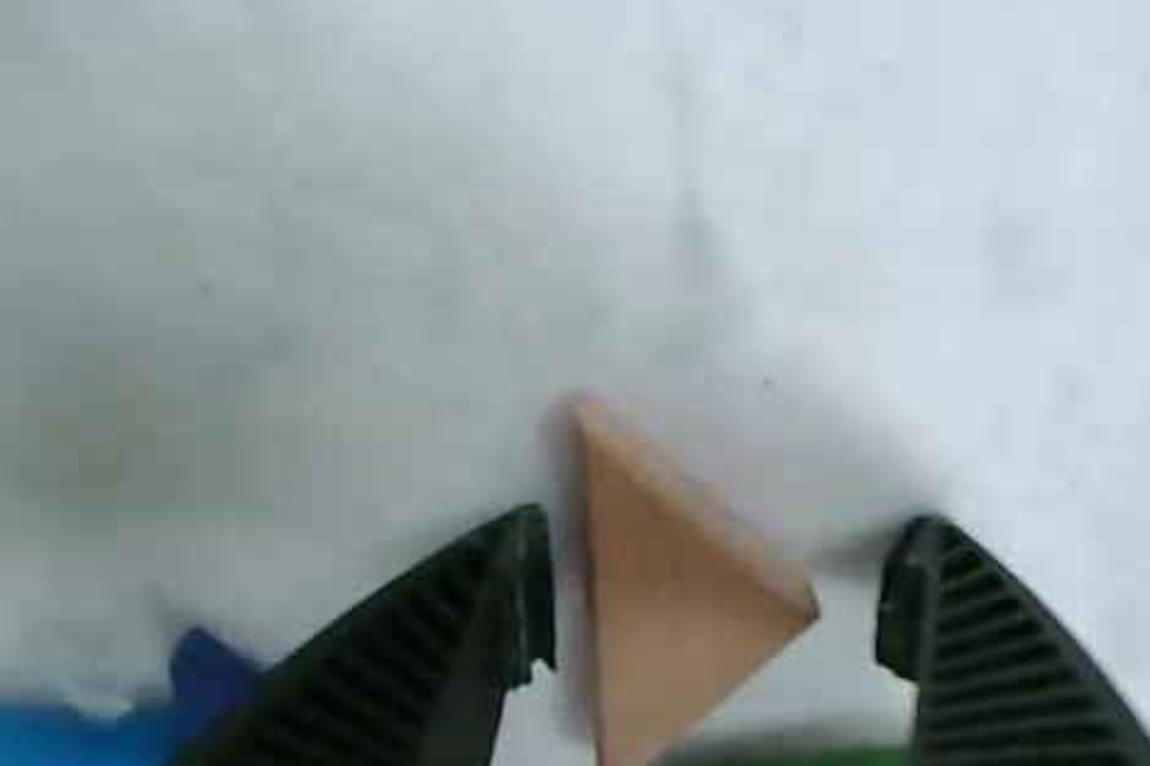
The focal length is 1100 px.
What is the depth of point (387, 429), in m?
0.116
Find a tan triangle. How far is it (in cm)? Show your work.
Location: (693, 603)
Endpoints: (589, 599), (809, 586)
Apparent size = sqrt((809 - 589)^2 + (599 - 586)^2) = 220 px
Actual size: about 2.4 cm
Depth = focal length * actual size / apparent size = 1100 * 2.4 / 220 = 12.0 cm
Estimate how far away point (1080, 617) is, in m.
0.120
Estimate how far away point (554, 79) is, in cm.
10.2
